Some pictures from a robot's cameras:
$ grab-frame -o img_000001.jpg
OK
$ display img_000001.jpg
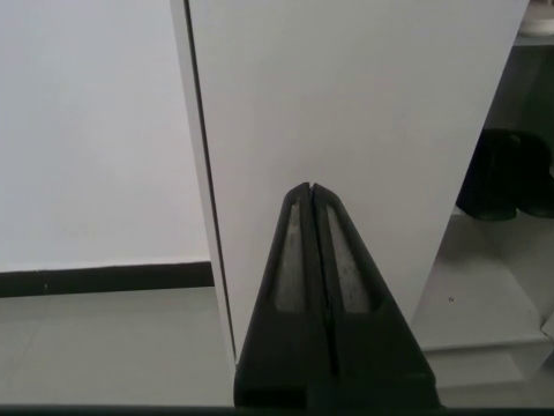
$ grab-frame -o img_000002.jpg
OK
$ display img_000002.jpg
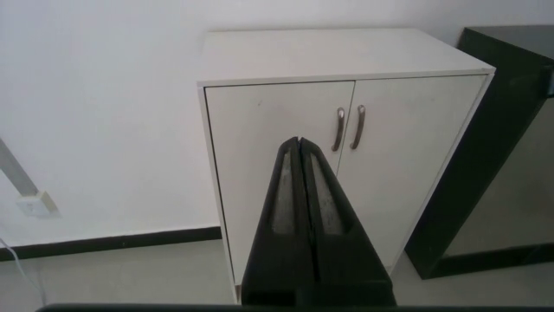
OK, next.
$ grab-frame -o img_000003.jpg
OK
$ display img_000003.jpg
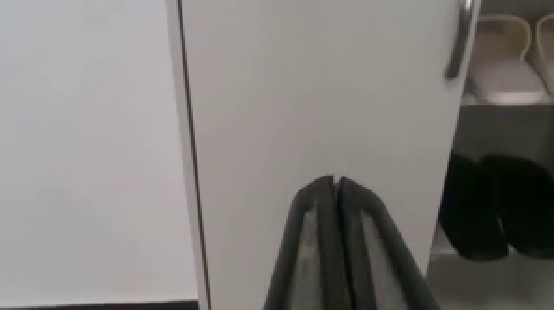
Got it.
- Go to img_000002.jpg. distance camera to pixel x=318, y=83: 43.7 centimetres
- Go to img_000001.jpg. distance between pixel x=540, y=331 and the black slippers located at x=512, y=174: 25.4 centimetres
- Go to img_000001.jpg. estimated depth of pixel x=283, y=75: 26.3 centimetres
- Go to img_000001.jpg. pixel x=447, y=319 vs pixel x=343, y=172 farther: pixel x=447, y=319
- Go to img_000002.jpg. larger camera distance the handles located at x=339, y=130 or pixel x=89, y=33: pixel x=89, y=33
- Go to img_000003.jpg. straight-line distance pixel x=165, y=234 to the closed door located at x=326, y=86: 50.2 centimetres
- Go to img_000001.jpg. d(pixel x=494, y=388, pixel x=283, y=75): 66.3 centimetres
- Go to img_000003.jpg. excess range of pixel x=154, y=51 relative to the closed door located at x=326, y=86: 26.2 centimetres
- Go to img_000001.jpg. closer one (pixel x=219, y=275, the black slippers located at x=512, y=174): pixel x=219, y=275
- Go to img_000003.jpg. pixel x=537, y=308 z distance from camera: 89.0 centimetres
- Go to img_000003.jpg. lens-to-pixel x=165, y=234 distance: 93.4 centimetres
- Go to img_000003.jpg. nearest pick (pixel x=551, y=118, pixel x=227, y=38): pixel x=227, y=38
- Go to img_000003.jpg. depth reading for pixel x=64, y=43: 76.9 centimetres
